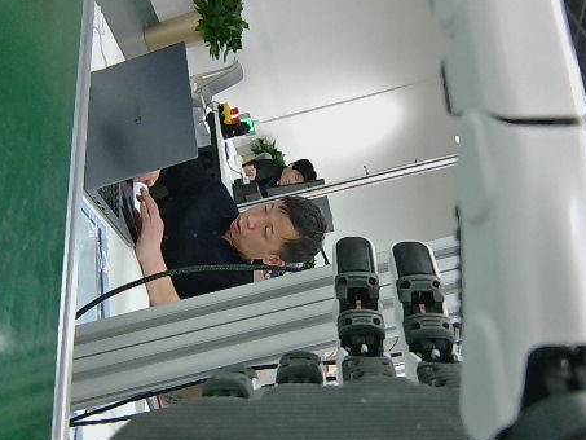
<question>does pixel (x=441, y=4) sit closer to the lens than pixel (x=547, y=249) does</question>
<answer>no</answer>
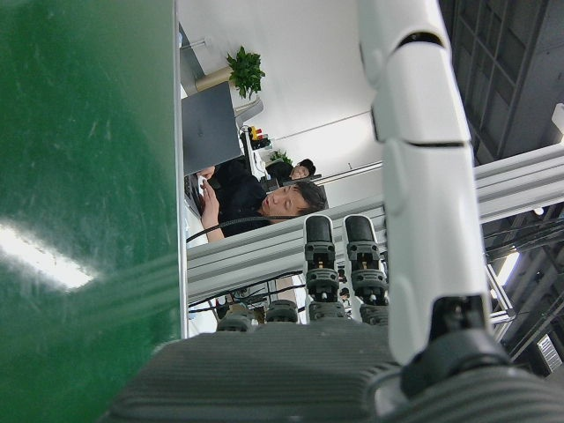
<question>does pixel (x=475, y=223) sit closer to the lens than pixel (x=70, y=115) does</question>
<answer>yes</answer>
